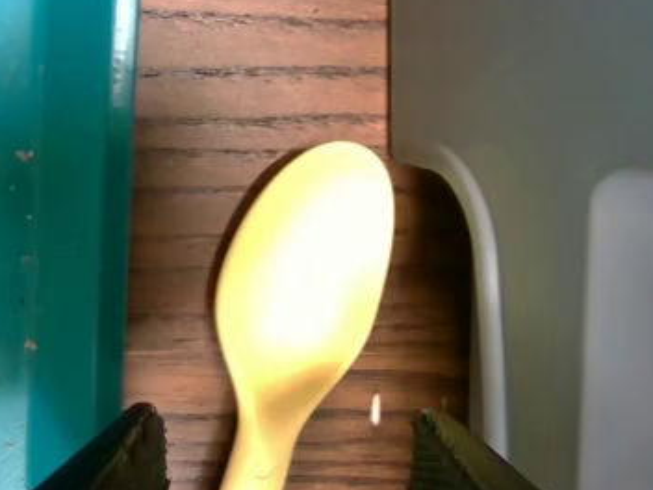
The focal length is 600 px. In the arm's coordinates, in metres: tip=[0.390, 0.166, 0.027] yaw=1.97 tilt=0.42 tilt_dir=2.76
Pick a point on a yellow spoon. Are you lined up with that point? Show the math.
Yellow spoon: pixel (301, 279)
Spot straight below the gripper: (253, 388)
Gap right in the picture ≈ 0.009 m
Gap up in the picture ≈ 0.021 m
Picture right, in the arm's axes = (cos(yaw), sin(yaw)) = (cos(1.97), sin(1.97)) = (-0.389, 0.921)
Picture up, in the arm's axes = (-sin(yaw), cos(yaw)) = (-0.921, -0.389)
Move = gap right · picture right + gap up · picture up = 0.009 · (-0.389, 0.921) + 0.021 · (-0.921, -0.389) = (-0.023, 0.000) m
New position = tip + move = (0.390, 0.166) + (-0.023, 0.000) = (0.367, 0.166) m
Length of the move = √((-0.023)² + 0.000²) = 0.023 m
Lined up (within 0.02 m)? 0.023 ≥ 0.02, so no
